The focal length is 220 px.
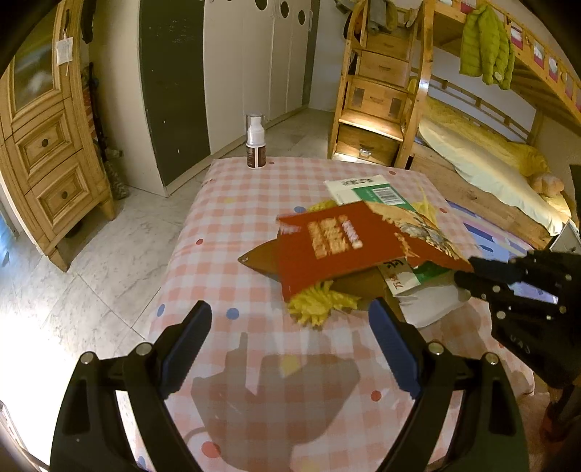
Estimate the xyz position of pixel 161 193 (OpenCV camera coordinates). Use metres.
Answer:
(-0.654, -0.267, 0.987)

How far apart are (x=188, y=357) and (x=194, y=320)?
18mm

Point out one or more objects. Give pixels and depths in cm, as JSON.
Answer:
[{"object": "checked table", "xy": [232, 203], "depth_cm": 29.6}]

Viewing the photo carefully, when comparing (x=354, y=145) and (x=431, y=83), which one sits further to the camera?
(x=431, y=83)

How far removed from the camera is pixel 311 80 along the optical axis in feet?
6.876

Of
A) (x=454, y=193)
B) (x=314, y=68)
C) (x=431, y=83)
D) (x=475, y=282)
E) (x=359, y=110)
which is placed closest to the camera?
(x=475, y=282)

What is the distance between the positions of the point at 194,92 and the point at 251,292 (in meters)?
1.103

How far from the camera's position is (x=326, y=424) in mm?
127

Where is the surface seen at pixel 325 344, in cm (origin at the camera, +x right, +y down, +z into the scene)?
(3.0, 8.3, 17.4)

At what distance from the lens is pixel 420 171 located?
3.748ft

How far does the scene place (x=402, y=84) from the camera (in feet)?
4.312

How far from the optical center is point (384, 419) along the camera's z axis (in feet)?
0.413

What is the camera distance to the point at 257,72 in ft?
3.941

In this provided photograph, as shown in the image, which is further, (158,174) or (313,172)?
(158,174)

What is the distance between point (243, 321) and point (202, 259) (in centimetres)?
8.7

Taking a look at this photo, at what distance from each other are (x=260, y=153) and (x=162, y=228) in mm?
719

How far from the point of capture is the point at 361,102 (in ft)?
4.267

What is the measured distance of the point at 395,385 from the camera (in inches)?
5.77
